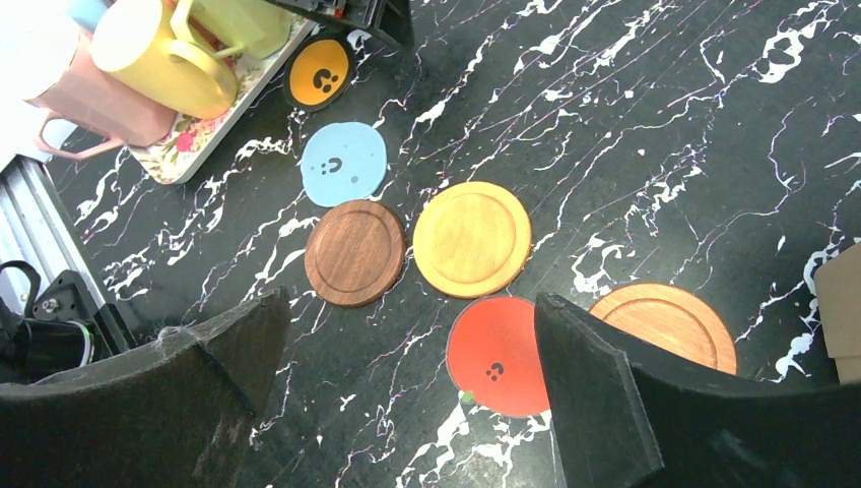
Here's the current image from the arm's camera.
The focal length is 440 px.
Does the dark wooden coaster at pixel <356, 244> or the red coaster at pixel <491, 355> sit farther from the camera?
Answer: dark wooden coaster
gripper aperture needed for the yellow-orange coaster at pixel <473, 228> in cm? Number only.
Answer: 8.9
Let me know the depth of the yellow-orange coaster at pixel <473, 228>. Measure in cm. Number only.
Answer: 33.0
Let me check the distance from the red coaster at pixel <491, 355> to the yellow-orange coaster at pixel <473, 228>. Measure in cm. Number only.
Answer: 9.3
